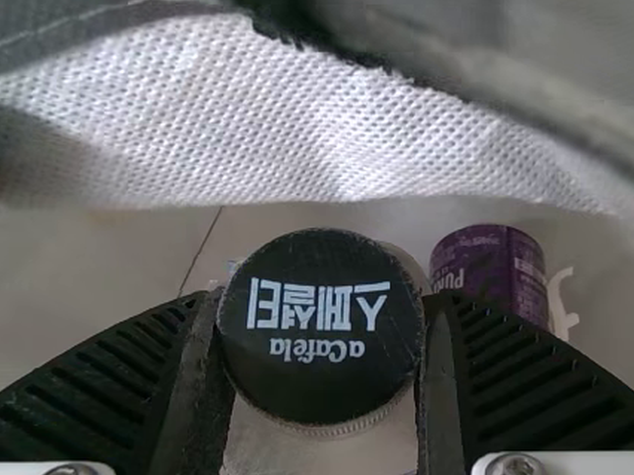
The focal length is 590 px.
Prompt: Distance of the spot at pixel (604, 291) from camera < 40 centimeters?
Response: Yep

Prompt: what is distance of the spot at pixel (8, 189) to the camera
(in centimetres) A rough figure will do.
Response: 9 centimeters

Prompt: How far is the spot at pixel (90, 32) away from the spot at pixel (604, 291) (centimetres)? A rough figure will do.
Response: 27 centimeters

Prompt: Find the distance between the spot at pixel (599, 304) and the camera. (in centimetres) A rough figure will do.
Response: 28 centimeters

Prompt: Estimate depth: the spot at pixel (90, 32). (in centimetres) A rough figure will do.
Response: 8 centimeters

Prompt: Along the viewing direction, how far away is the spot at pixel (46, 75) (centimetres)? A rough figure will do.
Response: 8 centimeters

